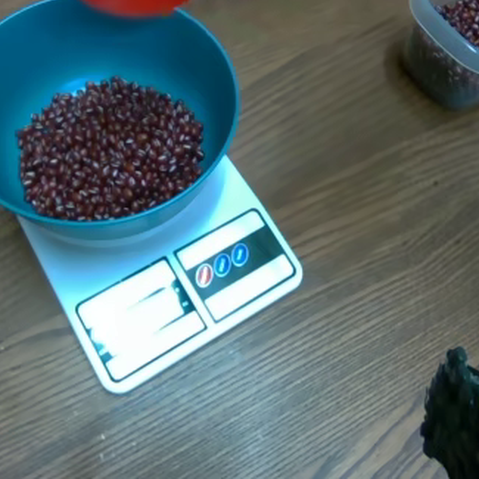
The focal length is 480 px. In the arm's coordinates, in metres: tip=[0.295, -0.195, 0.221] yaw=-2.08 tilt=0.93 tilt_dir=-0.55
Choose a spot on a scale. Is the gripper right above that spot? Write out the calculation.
Scale: at (179, 310)
Spot straight below the gripper: (186, 432)
Offset right in the picture ≈ -0.007 m
Offset up in the picture ≈ 0.072 m
Picture right, in the arm's axes = (cos(yaw), sin(yaw)) = (cos(-2.08), sin(-2.08)) = (-0.487, -0.873)
Picture up, in the arm's axes = (-sin(yaw), cos(yaw)) = (0.873, -0.487)
Move = offset right * picture right + offset up * picture up = -0.007 * (-0.487, -0.873) + 0.072 * (0.873, -0.487) = (0.066, -0.029) m
New position = tip + move = (0.295, -0.195) + (0.066, -0.029) = (0.361, -0.224) m
Length of the move = sqrt(0.066^2 + (-0.029)^2) = 0.072 m
Lined up (within 0.02 m)? 0.072 >= 0.02, so no
